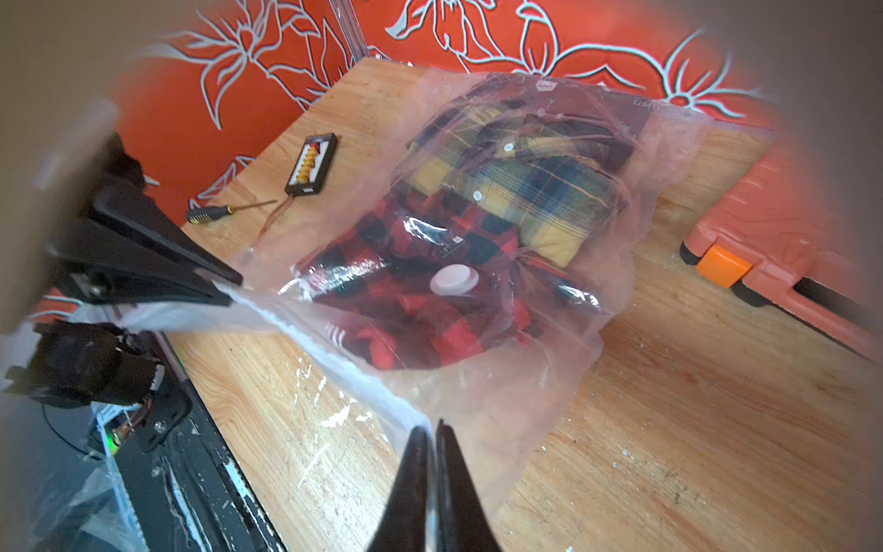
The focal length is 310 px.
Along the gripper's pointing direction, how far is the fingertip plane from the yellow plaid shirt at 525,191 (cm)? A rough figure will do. Close to 31 centimeters.
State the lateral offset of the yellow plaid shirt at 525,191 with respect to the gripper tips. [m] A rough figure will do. Roughly 0.11 meters right for the yellow plaid shirt at 525,191.
